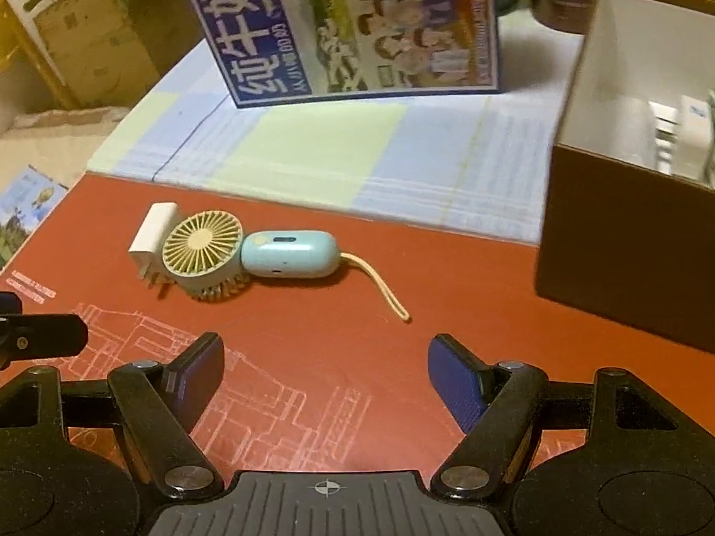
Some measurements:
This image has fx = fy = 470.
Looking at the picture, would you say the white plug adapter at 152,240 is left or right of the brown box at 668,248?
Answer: left
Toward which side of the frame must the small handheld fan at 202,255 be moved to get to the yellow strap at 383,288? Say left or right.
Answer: right
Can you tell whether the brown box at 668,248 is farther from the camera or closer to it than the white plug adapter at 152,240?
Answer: closer
